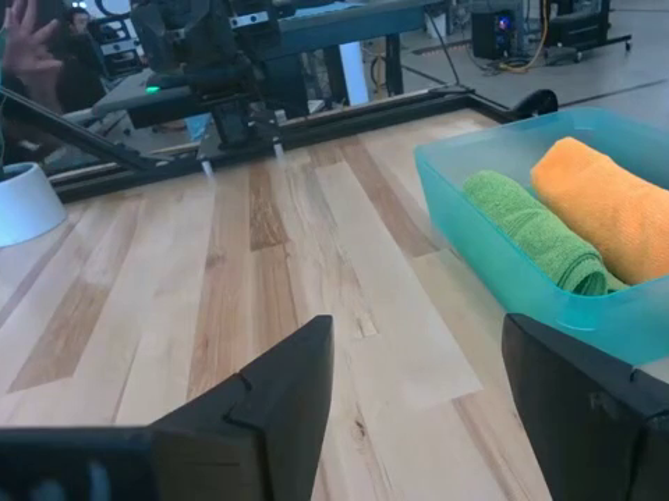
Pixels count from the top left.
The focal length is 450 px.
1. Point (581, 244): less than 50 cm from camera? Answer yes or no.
Yes.
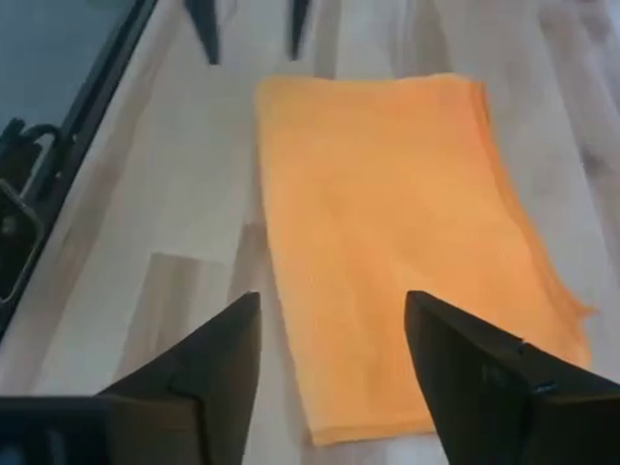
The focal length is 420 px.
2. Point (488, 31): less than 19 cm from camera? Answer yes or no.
No.
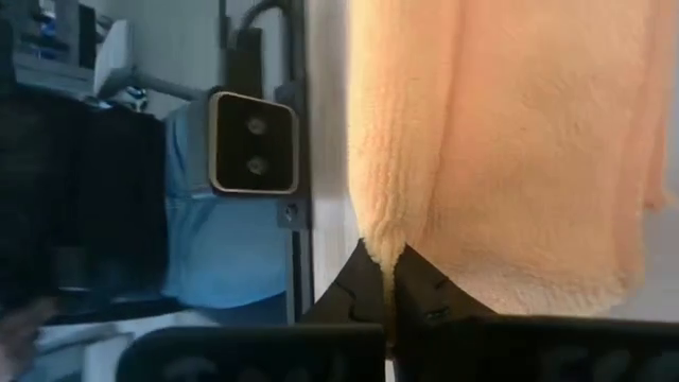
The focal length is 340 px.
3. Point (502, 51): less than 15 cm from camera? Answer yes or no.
Yes.
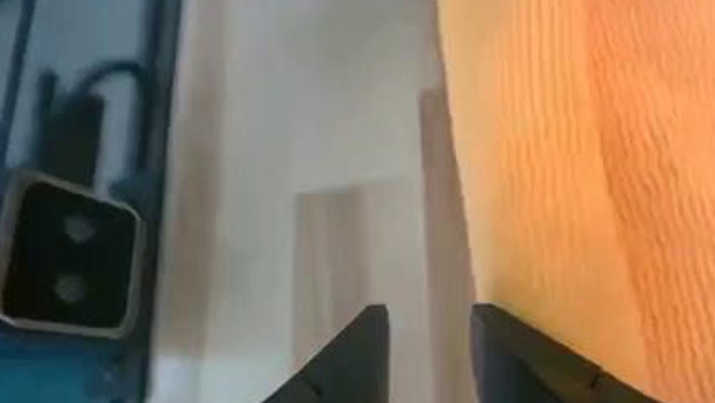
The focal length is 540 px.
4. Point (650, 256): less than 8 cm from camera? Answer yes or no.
No.
